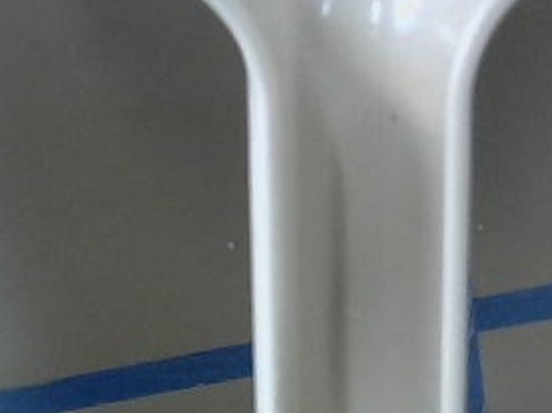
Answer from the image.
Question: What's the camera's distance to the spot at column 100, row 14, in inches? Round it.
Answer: 9

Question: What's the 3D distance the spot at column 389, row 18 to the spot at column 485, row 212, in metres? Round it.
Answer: 0.10

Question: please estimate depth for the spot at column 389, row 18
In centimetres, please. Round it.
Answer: 15

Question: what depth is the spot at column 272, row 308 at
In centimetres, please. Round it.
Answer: 14

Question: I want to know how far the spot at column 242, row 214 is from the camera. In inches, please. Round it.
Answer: 9

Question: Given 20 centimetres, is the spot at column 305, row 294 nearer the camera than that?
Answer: Yes.

